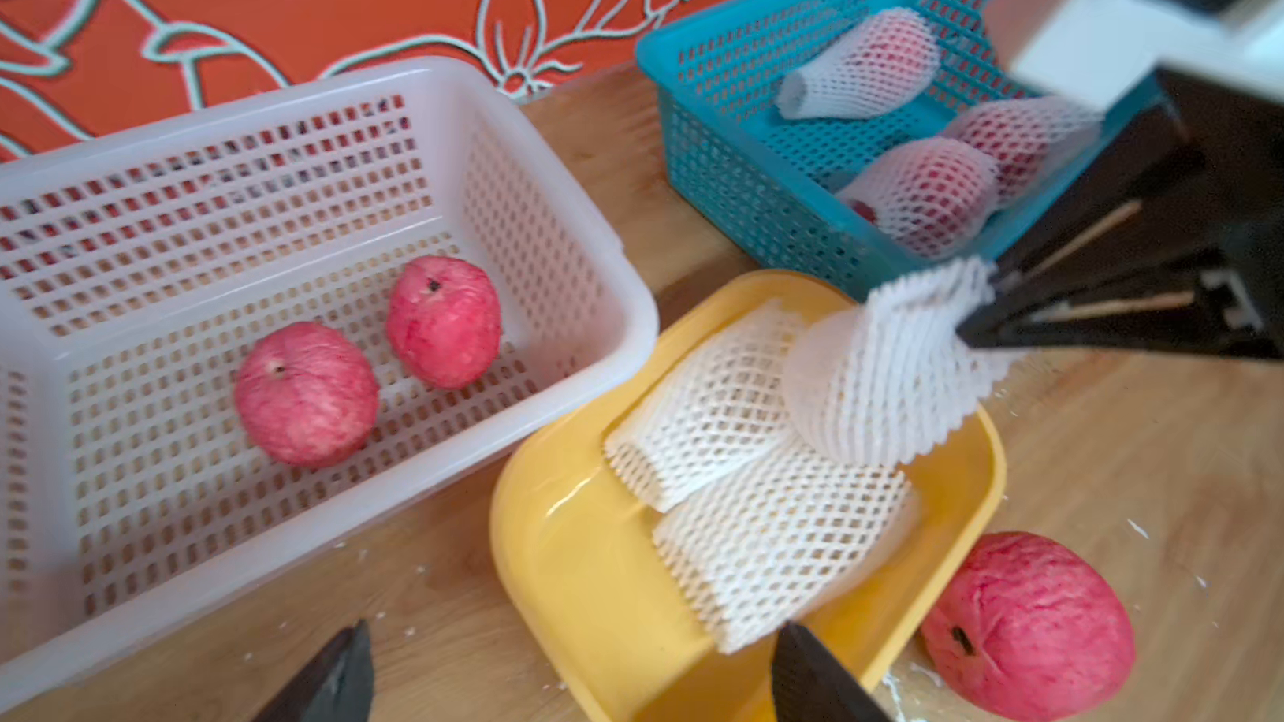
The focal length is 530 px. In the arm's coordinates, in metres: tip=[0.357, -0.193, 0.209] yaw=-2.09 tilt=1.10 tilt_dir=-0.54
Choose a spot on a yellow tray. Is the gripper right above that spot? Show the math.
Yellow tray: at (593, 615)
Spot straight below the gripper: (559, 719)
Error right in the picture ≈ 0.017 m
Error up in the picture ≈ 0.042 m
Picture right, in the arm's axes = (cos(yaw), sin(yaw)) = (cos(-2.09), sin(-2.09)) = (-0.496, -0.868)
Picture up, in the arm's axes = (-sin(yaw), cos(yaw)) = (0.868, -0.496)
Move = error right × picture right + error up × picture up = 0.017 × (-0.496, -0.868) + 0.042 × (0.868, -0.496) = (0.028, -0.036) m
Target = tip + move = (0.357, -0.193) + (0.028, -0.036) = (0.385, -0.229) m
Distance to move = √(0.028² + (-0.036)²) = 0.046 m
Lined up (within 0.02 m)? 0.046 ≥ 0.02, so no
